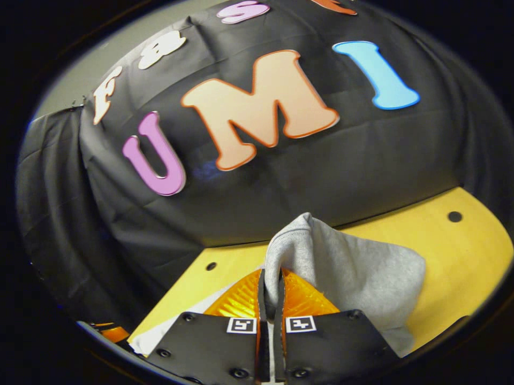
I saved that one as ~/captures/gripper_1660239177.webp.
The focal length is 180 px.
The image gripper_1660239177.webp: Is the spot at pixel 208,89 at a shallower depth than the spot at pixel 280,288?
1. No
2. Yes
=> 1
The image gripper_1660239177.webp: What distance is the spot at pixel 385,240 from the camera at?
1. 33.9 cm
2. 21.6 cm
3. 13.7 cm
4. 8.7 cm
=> 1
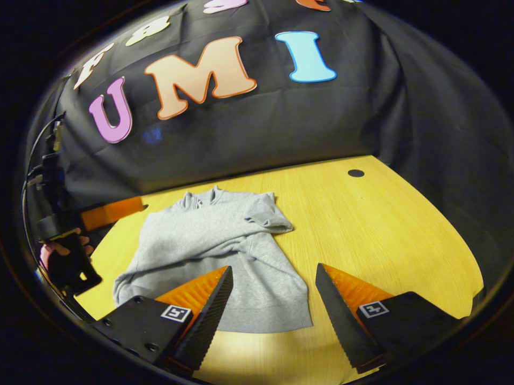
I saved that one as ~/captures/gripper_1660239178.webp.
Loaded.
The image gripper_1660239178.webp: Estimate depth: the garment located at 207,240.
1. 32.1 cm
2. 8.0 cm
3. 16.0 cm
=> 1
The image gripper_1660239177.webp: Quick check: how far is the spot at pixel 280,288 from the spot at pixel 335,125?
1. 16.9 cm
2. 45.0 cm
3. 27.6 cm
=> 2
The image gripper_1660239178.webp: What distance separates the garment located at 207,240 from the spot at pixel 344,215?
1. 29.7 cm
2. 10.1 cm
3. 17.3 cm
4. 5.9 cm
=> 1
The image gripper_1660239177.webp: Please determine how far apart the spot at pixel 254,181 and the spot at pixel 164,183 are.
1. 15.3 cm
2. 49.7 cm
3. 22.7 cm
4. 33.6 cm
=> 4
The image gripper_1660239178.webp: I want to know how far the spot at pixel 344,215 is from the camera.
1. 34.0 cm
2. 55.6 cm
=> 1
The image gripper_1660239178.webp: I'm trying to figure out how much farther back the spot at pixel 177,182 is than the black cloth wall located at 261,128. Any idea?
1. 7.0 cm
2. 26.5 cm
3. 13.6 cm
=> 3
